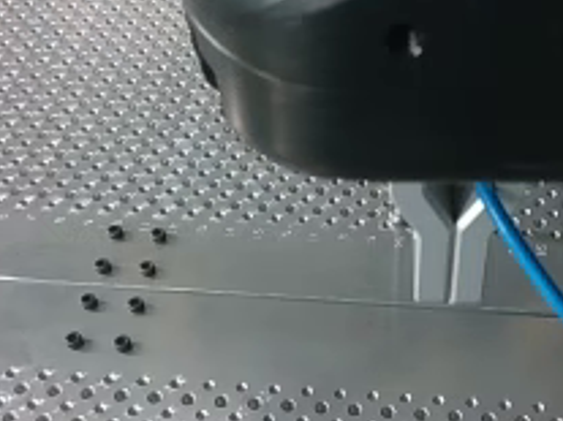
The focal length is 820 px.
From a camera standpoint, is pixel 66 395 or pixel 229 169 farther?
pixel 229 169

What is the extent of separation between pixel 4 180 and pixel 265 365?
259mm

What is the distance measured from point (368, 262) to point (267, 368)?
105mm

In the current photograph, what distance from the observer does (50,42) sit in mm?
754

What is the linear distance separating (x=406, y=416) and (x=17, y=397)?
0.759 feet

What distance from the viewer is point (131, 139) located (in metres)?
0.662

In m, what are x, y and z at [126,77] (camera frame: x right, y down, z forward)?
(-0.127, -0.110, 0.715)

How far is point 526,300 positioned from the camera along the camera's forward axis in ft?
1.731

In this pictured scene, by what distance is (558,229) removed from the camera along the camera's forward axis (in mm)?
567

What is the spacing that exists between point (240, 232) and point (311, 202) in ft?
0.184

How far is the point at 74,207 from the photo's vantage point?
0.617 m

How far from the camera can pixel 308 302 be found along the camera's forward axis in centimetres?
54.2

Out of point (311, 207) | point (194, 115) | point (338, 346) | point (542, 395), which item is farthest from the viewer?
point (194, 115)

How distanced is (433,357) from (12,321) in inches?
10.59

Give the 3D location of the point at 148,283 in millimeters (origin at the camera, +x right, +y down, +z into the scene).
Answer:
(-88, 49, 564)

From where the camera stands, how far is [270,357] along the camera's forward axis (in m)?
0.516

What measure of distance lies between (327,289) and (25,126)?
28.8cm

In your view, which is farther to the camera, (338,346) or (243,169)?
(243,169)

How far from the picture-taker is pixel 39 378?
521 mm

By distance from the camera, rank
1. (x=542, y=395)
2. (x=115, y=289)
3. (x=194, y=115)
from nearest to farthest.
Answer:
1. (x=542, y=395)
2. (x=115, y=289)
3. (x=194, y=115)

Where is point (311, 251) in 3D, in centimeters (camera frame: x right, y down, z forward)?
(2.1, 2.8, 57.2)

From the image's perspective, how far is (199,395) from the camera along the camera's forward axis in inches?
19.79

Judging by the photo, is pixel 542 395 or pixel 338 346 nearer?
pixel 542 395
